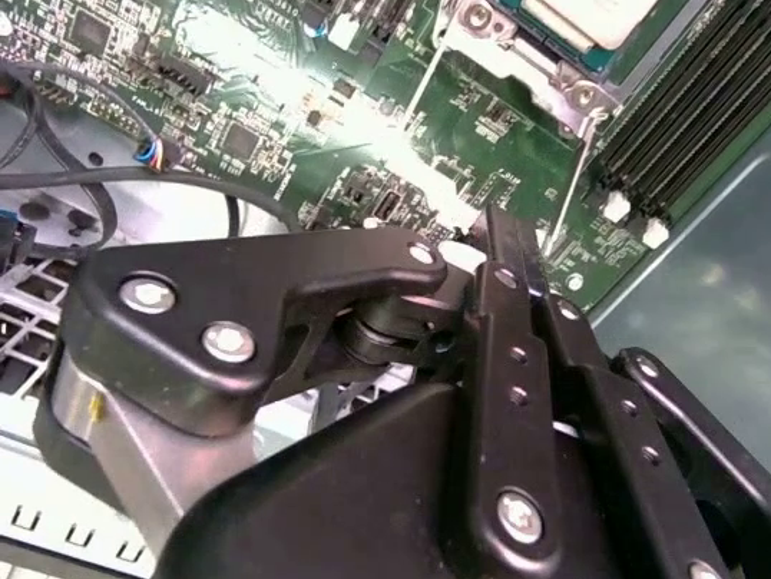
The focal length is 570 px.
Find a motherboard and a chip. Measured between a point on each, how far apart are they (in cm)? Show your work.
Motherboard: pixel (409, 85), depth ≈ 20.4 cm
Chip: pixel (91, 32), depth ≈ 19.3 cm
Gap in the image plane ≈ 11.0 cm
Depth gap = 20.4 - 19.3 = 1.1 cm
Total distance = √(gap in the image plane² + depth gap²) = √(11.0² + 1.1²) = 11.1 cm
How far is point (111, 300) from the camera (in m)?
0.07
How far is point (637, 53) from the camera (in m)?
0.20
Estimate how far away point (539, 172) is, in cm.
22.3
